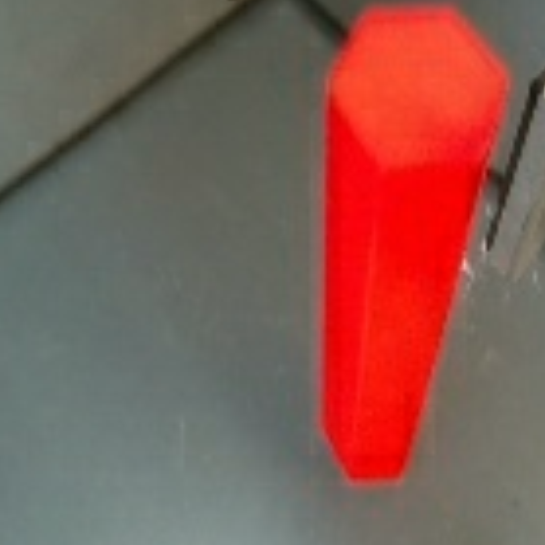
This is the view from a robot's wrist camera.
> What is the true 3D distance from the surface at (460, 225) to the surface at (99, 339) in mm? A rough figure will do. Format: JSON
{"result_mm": 189}
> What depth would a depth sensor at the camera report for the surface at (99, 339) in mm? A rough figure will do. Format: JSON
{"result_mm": 282}
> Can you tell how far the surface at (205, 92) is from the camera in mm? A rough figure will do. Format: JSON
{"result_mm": 341}
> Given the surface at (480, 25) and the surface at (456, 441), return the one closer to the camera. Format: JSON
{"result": "surface at (456, 441)"}
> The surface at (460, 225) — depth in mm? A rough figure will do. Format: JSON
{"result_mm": 138}
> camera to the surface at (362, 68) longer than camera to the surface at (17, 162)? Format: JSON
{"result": false}
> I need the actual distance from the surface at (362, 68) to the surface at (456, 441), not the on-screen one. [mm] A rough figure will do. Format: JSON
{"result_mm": 158}
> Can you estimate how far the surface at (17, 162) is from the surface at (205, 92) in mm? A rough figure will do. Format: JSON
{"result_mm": 99}
